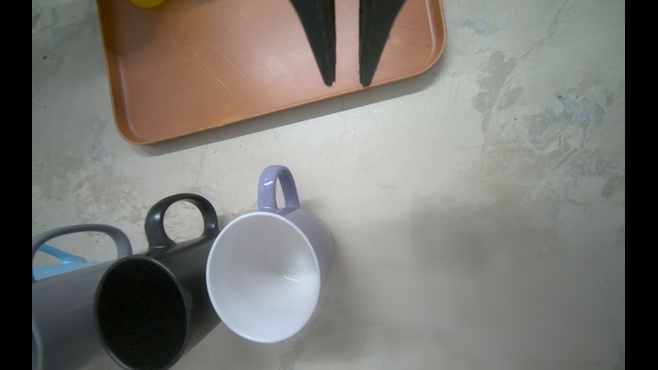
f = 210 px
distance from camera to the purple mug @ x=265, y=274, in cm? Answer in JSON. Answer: {"value_cm": 21.4}
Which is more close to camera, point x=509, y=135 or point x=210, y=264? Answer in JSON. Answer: {"value": "point x=210, y=264"}
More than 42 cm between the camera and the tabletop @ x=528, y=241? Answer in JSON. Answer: {"value": false}
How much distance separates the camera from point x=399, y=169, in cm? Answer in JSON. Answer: {"value_cm": 21.9}
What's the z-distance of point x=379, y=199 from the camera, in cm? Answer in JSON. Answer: {"value_cm": 22.2}
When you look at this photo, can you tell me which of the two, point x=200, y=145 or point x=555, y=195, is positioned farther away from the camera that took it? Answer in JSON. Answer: {"value": "point x=200, y=145"}
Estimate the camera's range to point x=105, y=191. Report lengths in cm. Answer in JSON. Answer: {"value_cm": 26.5}
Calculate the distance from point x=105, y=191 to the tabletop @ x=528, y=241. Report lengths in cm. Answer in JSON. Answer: {"value_cm": 49.2}
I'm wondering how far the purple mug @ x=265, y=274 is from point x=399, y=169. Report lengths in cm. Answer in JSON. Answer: {"value_cm": 17.3}
